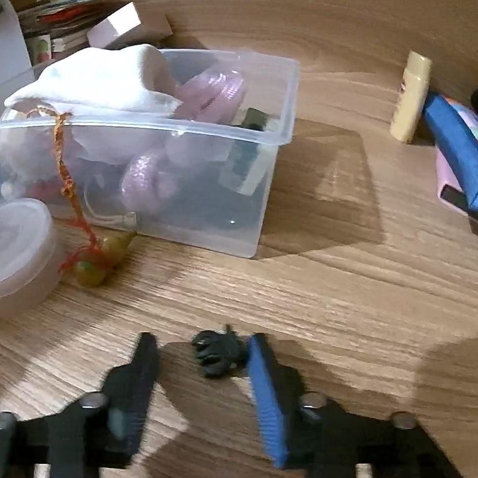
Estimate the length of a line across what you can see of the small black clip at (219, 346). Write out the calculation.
Actual span ≈ 1.9 cm
Endpoints: (215, 331), (227, 375)
Span in the image = √((227 − 215)² + (375 − 331)²) = 46 px
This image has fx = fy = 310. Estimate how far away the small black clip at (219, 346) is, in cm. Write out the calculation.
Distance from the camera = focal length × actual span / span in the image = 310 × 1.9 / 46 = 12.8 cm
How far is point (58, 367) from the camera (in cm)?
12.4
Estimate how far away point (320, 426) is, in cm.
6.7
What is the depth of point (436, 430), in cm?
9.4
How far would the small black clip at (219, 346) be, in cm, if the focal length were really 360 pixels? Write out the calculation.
Distance from the camera = focal length × actual span / span in the image = 360 × 1.9 / 46 = 14.9 cm
